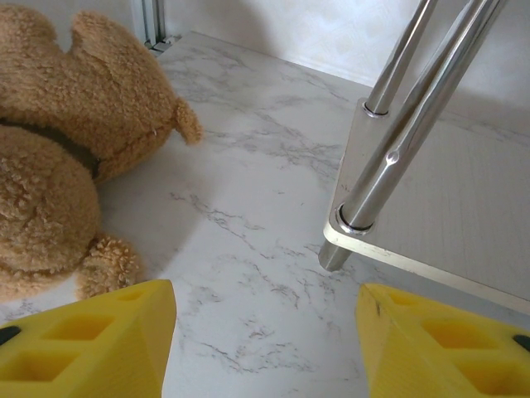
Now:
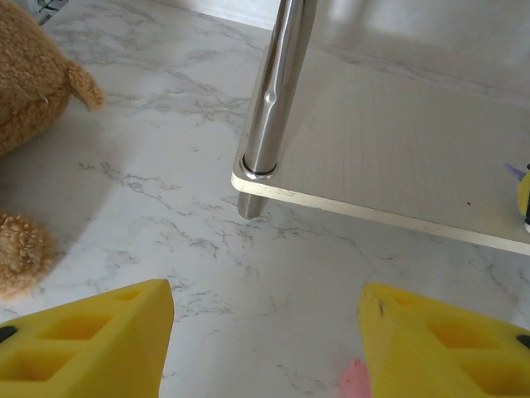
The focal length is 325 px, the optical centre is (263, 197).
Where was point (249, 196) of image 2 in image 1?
[337, 249]
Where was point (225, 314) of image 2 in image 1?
[305, 372]
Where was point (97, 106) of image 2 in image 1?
[195, 141]
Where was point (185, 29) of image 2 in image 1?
[273, 75]
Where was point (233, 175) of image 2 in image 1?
[328, 226]
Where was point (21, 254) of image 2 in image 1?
[120, 278]
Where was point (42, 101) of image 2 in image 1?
[152, 133]
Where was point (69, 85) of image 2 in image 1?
[174, 120]
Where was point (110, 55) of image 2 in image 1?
[204, 94]
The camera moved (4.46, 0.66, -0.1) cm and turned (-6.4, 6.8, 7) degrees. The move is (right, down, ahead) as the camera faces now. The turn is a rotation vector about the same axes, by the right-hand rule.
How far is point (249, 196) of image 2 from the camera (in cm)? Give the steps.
Match in image 1: (337, 249)
Lens distortion: small
Corrected for the turn = (337, 249) rotated by (6.4, -6.8, -7) degrees = (300, 205)
Shift in x = 300 − 249 = 51 px
Pixels from centre = 300 − 263 = 37 px
Depth = (focal length × move right − pixels from centre × move ahead) / shift = (325 × 4.46 − 37 × (-0.1)) / 51 = (1449.5 − (-3.7)) / 51 = 1453.2 / 51 = 28.5 cm
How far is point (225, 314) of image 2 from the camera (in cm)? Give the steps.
Match in image 1: (305, 372)
Lens distortion: small
Corrected for the turn = (305, 372) rotated by (6.4, -6.8, -7) degrees = (283, 322)
Shift in x = 283 − 225 = 58 px
Pixels from centre = 283 − 263 = 20 px
Depth = (focal length × move right − pixels from centre × move ahead) / shift = (325 × 4.46 − 20 × (-0.1)) / 58 = (1449.5 − (-2)) / 58 = 1451.5 / 58 = 25.0 cm
